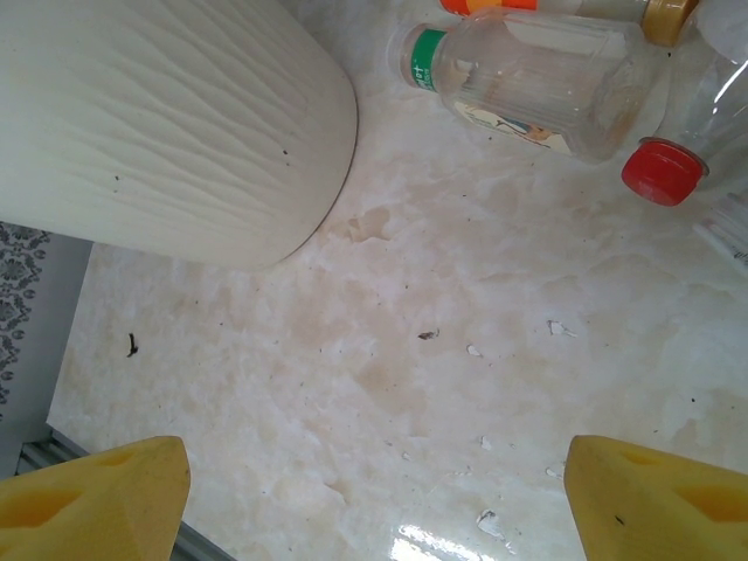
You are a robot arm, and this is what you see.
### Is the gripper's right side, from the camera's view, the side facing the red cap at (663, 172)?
Yes

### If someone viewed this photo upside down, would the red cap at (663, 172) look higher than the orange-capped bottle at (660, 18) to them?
Yes

